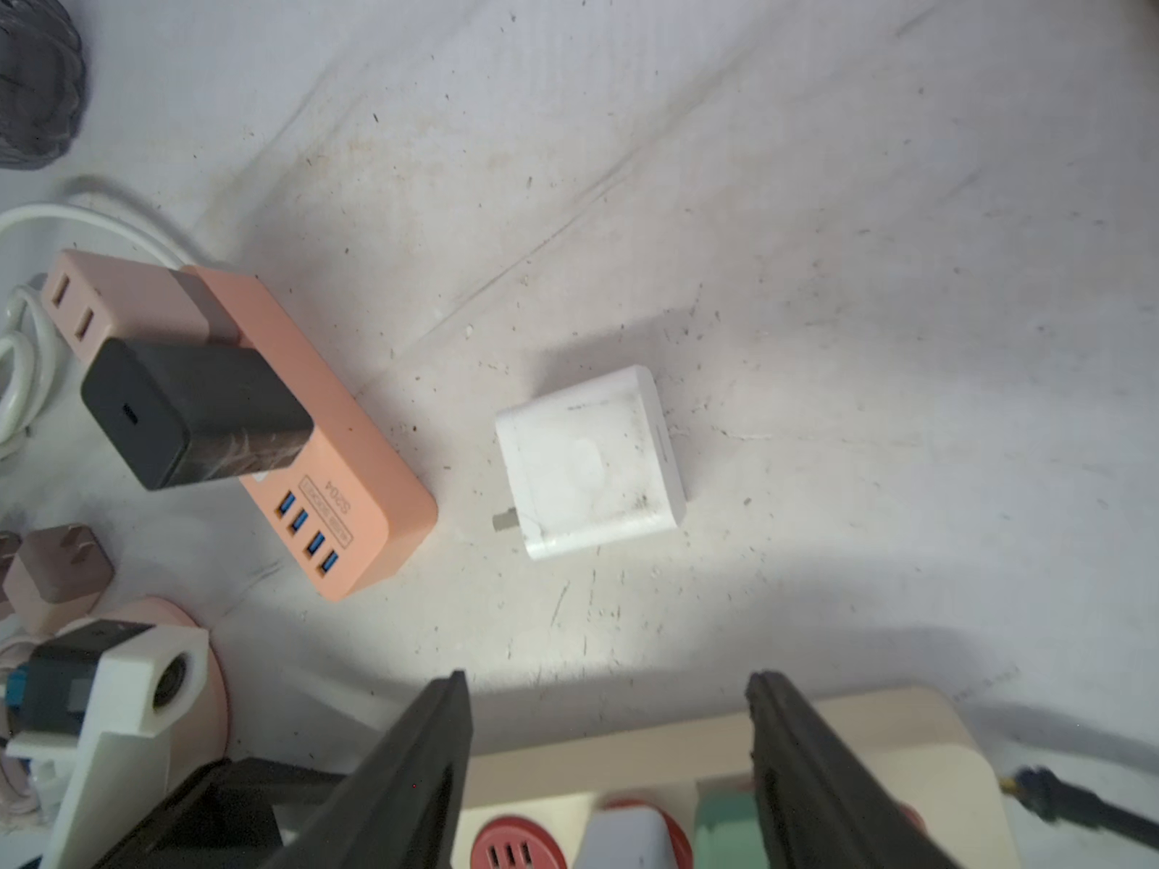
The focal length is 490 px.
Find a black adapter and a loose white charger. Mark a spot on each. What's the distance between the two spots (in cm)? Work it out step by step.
Black adapter: at (193, 413), depth: about 16.3 cm
Loose white charger: at (589, 461), depth: about 16.9 cm
Difference across the image: about 13.3 cm
Depth difference = 16.9 - 16.3 = 0.6 cm
Straight-line distance = sqrt(difference across the image^2 + depth difference^2) = sqrt(13.3^2 + 0.6^2) = 13.3 cm
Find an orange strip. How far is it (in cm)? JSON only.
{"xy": [337, 482], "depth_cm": 20.2}
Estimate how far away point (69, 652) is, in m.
0.183
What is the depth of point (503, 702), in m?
0.218
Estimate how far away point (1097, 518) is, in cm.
15.2
